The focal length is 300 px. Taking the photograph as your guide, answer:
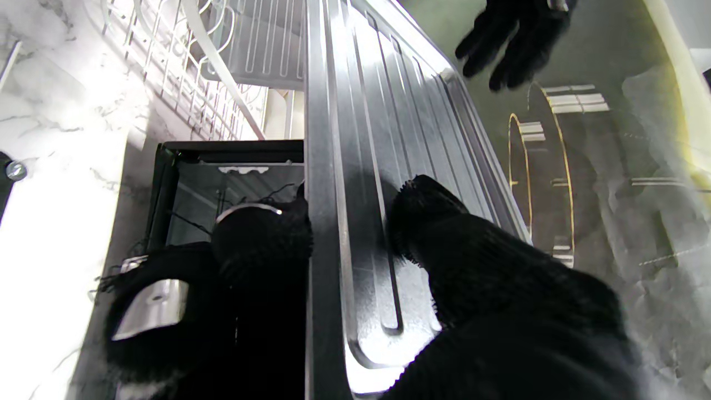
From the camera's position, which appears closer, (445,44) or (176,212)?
(176,212)

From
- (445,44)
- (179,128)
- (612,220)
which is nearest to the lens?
(179,128)

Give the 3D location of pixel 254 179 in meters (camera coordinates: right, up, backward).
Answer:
(-0.104, 0.027, -0.334)

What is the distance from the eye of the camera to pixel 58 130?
0.219 meters

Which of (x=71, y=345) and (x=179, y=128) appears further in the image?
(x=179, y=128)

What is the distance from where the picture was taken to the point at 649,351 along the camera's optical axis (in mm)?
570

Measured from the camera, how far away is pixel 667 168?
0.679 metres

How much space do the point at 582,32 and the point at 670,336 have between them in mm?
791

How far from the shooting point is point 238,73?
0.389m

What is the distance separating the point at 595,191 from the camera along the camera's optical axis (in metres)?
0.682

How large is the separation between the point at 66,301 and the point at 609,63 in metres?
1.161

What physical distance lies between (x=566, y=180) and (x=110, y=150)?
0.838 m

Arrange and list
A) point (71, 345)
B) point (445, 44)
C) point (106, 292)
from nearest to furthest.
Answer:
point (71, 345), point (106, 292), point (445, 44)

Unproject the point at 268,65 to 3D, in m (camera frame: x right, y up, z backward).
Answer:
(-0.106, 0.183, -0.401)

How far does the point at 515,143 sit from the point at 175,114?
29.00 inches

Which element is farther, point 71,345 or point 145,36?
point 145,36

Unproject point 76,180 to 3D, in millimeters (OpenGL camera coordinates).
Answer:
(-211, 18, -233)

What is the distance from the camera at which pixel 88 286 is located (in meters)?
0.243

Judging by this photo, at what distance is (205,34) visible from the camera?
8.88 inches

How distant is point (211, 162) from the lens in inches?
12.12

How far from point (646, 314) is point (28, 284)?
0.910m

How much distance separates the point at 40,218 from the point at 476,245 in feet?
0.913

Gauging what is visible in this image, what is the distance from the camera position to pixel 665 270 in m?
0.611
